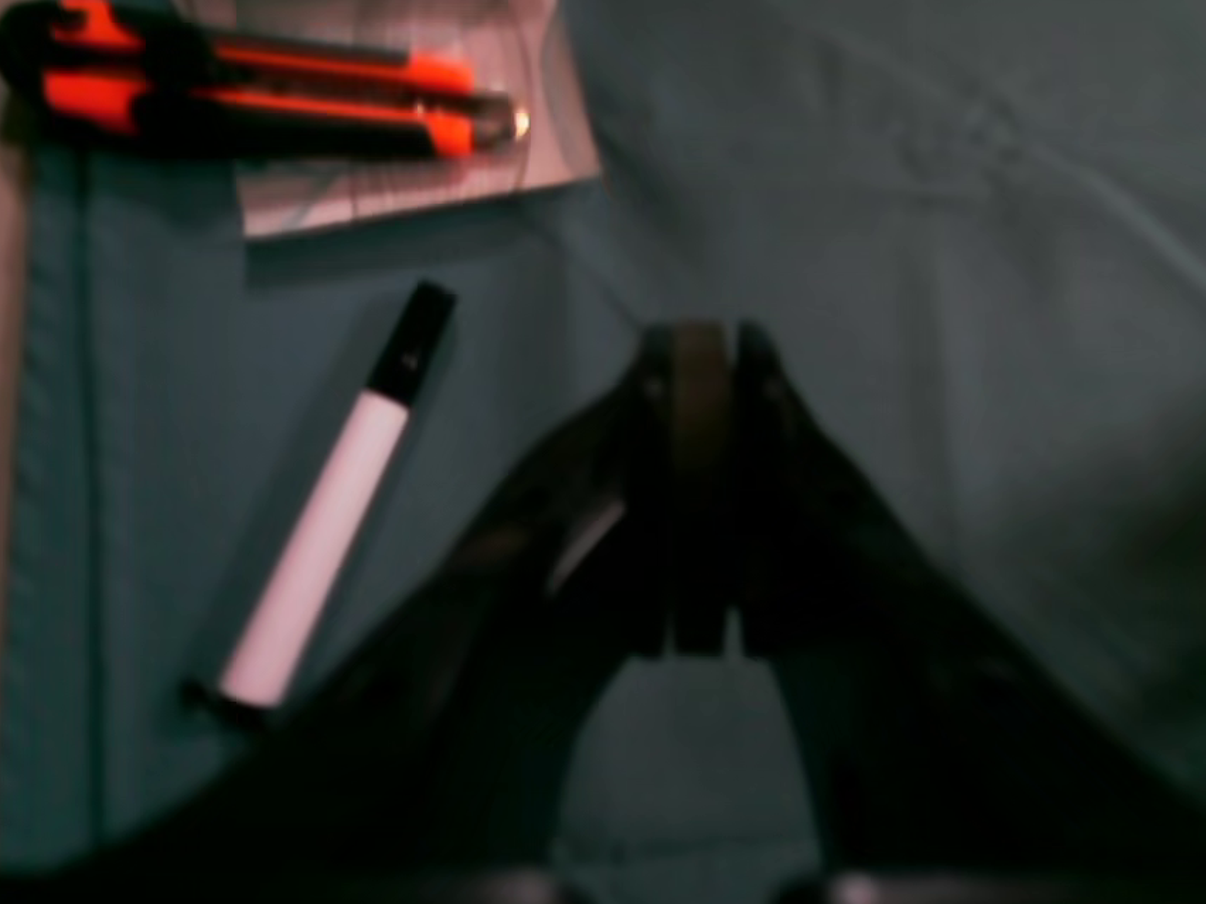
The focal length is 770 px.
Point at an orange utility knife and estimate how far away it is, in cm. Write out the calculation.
Location: (170, 85)
Edges: (247, 155), (268, 38)
Size in pixels = √((268 − 247)² + (155 − 38)²) = 119 px
Physical size ≈ 3.7 cm
Depth = focal length × physical size / size in pixels = 770 × 3.7 / 119 = 23.9 cm
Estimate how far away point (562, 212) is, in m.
0.27
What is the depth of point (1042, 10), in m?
0.30
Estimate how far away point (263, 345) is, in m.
0.25
